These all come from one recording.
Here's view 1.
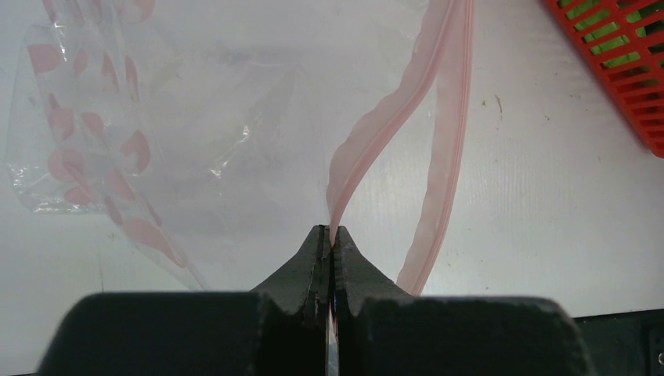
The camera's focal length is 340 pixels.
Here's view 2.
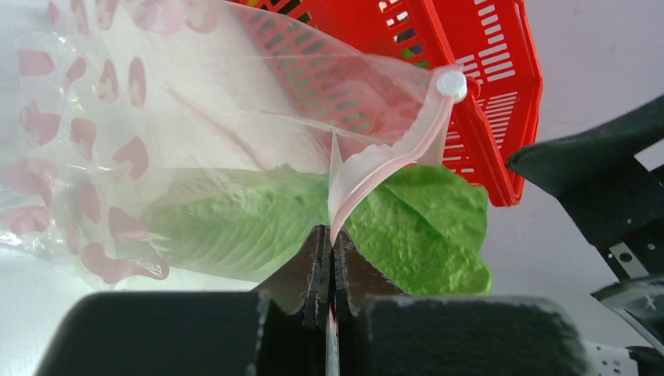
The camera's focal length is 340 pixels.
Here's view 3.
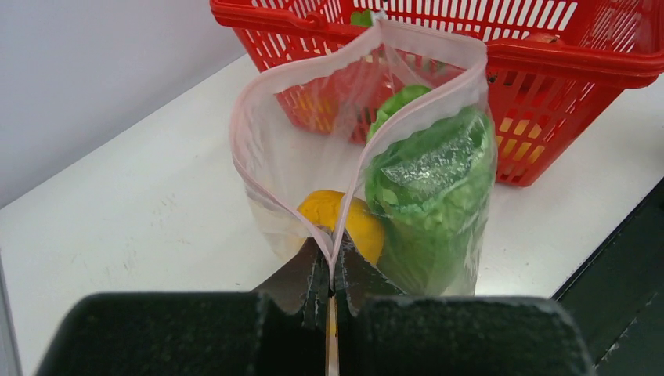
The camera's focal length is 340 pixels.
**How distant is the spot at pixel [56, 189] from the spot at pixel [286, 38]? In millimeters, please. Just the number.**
539

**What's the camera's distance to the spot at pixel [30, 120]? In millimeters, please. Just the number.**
580

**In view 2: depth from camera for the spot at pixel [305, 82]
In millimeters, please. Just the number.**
354

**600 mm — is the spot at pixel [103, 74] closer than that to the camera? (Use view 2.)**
Yep.

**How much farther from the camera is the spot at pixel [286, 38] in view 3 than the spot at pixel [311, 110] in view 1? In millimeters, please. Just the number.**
86

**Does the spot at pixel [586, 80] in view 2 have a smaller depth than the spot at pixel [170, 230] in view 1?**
Nope.

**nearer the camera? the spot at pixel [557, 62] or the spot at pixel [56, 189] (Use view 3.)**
spot at pixel [557, 62]

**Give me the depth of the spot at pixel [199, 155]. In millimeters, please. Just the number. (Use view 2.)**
322

